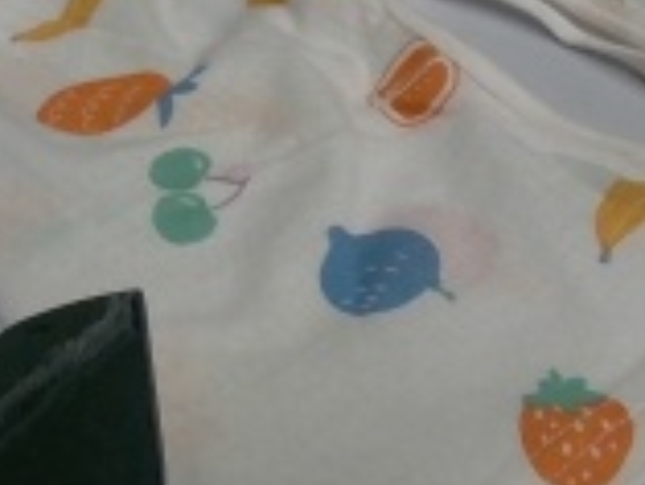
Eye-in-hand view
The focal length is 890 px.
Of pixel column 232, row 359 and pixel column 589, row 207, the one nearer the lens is pixel column 232, row 359.
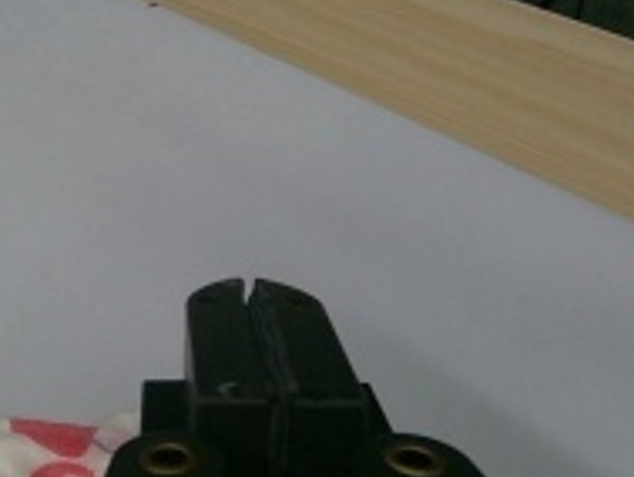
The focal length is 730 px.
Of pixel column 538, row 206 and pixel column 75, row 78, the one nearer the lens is pixel column 538, row 206.
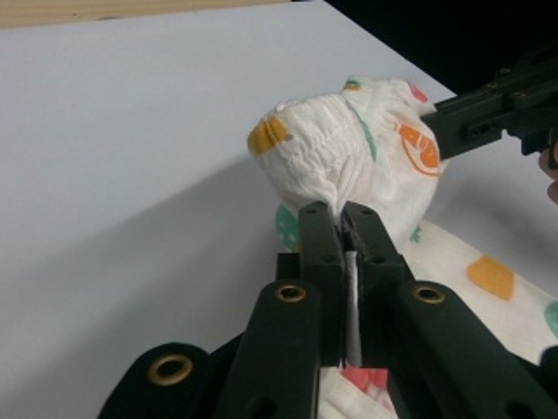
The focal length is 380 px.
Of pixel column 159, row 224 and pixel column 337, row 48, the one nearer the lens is pixel column 159, row 224.
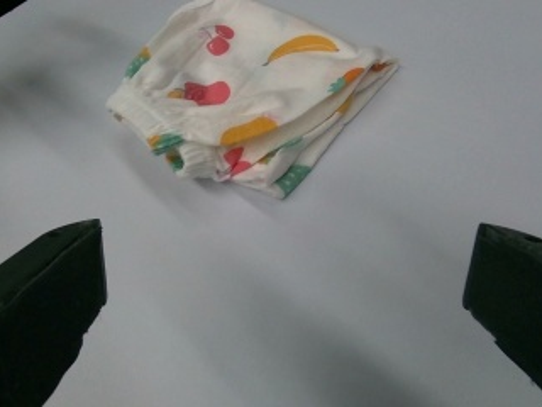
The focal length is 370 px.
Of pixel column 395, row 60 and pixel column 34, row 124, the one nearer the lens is pixel column 395, row 60.
